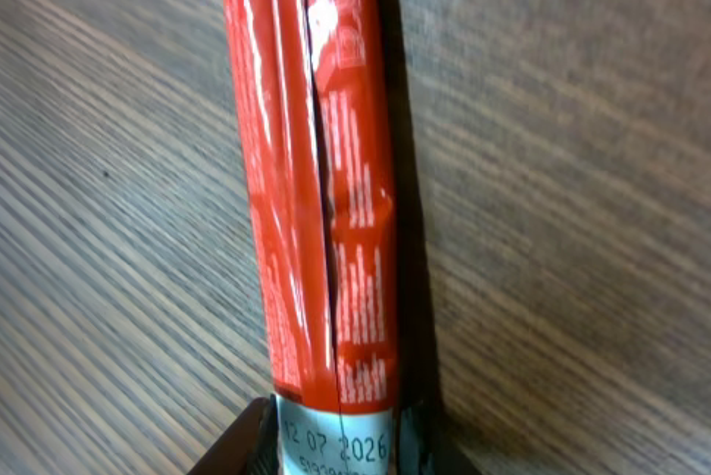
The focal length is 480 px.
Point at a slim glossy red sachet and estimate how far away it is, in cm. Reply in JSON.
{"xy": [303, 27], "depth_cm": 7.6}
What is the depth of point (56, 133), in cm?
13.3
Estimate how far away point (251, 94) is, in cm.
8.2
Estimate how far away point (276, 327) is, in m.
0.089
